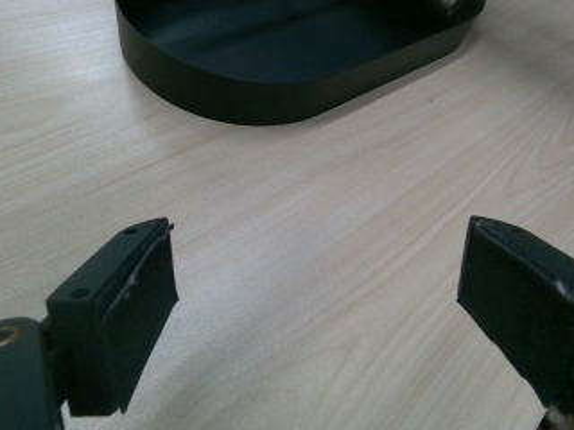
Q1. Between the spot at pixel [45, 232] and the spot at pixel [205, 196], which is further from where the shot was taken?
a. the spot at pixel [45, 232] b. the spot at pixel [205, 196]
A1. b. the spot at pixel [205, 196]

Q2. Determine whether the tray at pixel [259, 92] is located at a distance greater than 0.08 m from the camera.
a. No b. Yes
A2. b. Yes

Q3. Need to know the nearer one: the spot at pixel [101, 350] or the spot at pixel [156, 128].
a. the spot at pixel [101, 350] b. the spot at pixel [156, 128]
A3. a. the spot at pixel [101, 350]

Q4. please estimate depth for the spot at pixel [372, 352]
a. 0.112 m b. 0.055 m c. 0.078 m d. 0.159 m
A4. d. 0.159 m

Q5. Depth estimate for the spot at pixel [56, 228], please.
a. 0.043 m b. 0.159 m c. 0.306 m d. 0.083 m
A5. b. 0.159 m

